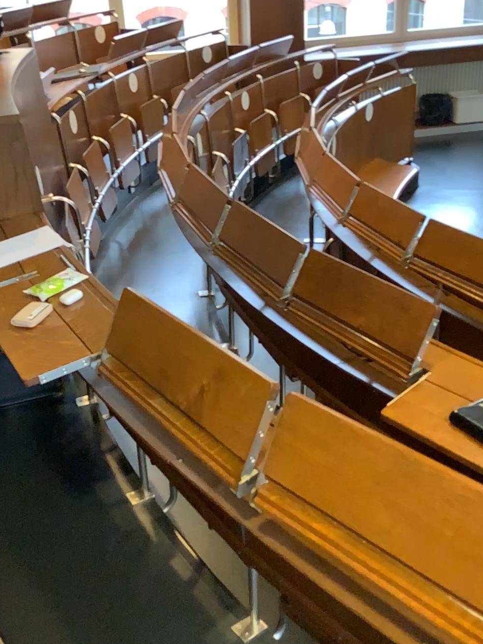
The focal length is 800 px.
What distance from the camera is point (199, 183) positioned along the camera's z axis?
131 inches

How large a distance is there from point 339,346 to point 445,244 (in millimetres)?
963

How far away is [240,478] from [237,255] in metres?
1.57

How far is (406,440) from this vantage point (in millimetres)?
2155

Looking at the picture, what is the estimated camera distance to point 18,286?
90.4 inches

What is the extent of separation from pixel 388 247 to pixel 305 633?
6.40ft

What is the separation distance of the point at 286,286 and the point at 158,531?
88 cm

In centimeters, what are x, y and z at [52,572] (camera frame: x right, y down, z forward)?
(-55, 73, 232)

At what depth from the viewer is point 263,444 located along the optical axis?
1477 millimetres

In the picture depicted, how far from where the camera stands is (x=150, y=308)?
1.81 meters

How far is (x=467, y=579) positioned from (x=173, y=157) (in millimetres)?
2844

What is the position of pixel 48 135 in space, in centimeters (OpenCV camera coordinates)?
(-106, -103, 433)

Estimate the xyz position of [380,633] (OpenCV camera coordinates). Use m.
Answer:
(0.24, 0.54, 1.41)

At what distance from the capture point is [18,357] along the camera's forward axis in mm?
1982

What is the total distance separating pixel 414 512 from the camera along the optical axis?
1229 mm

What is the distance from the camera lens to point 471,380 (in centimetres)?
211

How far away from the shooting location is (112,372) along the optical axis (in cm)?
192
